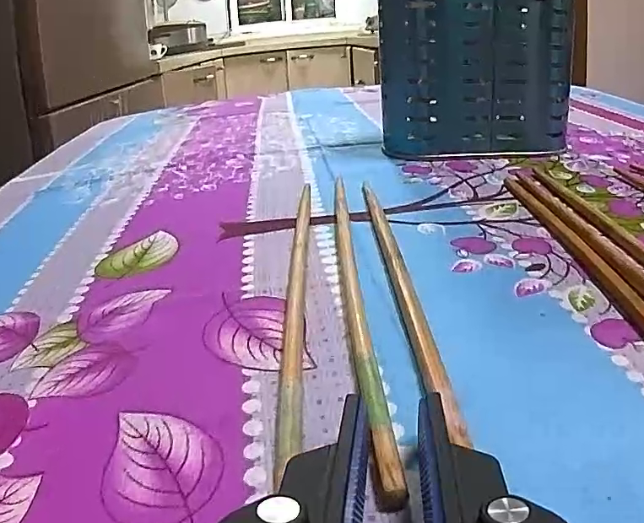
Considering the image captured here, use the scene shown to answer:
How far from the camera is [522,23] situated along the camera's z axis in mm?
312

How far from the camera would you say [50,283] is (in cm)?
23.3

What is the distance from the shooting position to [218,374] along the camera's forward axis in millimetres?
160

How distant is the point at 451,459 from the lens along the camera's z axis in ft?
0.293

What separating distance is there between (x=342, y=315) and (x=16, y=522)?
5.05 inches

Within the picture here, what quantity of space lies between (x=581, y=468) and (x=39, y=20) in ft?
3.129

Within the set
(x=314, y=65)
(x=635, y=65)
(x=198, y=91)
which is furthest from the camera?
(x=314, y=65)

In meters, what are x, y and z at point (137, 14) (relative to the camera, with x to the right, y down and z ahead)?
(-0.482, -0.616, 1.150)

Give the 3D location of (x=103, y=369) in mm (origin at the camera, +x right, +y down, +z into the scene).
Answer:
(-76, 36, 166)

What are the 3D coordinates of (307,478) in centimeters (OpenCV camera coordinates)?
(-0.3, 4.0, 9.0)

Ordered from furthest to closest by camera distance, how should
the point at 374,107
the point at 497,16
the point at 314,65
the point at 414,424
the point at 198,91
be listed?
the point at 314,65 > the point at 198,91 > the point at 374,107 > the point at 497,16 > the point at 414,424

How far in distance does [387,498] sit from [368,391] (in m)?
0.038

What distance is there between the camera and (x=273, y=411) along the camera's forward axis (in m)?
0.142

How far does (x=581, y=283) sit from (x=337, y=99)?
51.4 centimetres

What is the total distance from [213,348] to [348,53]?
3.116 metres

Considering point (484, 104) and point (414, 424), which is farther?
point (484, 104)

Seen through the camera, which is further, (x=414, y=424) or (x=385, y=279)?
(x=385, y=279)

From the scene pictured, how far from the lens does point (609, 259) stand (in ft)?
0.652

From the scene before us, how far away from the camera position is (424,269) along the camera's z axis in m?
0.211

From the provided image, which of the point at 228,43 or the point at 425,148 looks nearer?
the point at 425,148

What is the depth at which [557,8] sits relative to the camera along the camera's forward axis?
0.308 metres

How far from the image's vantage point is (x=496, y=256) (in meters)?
0.216

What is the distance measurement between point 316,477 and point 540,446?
6.3 cm
